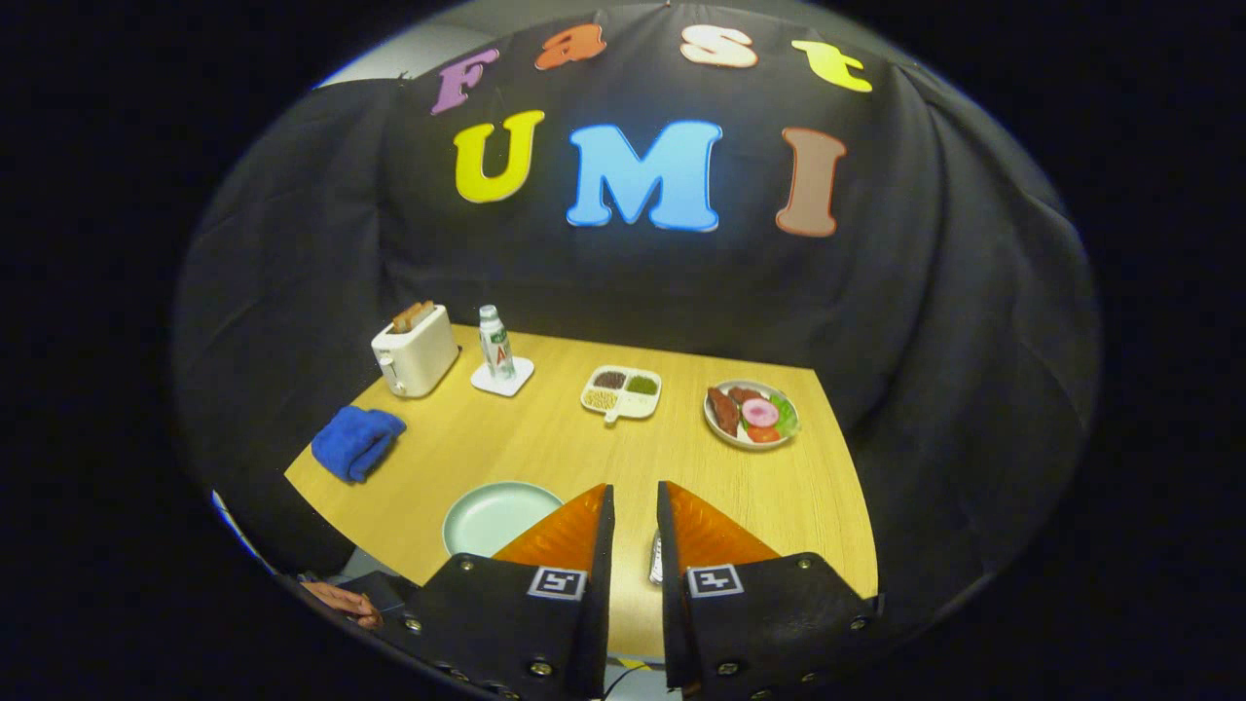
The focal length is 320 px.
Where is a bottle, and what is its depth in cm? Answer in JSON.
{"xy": [495, 342], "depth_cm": 64.8}
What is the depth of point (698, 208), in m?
0.630
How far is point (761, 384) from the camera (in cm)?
67.8
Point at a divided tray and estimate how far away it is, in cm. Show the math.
Pixel: (624, 392)
Edge pixels: (583, 390), (657, 402)
Apparent size = √((657 - 583)² + (402 - 390)²) = 75 px
True size ≈ 16.2 cm
Depth = focal length × true size / apparent size = 320 × 16.2 / 75 = 69.1 cm
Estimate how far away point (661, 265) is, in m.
0.730
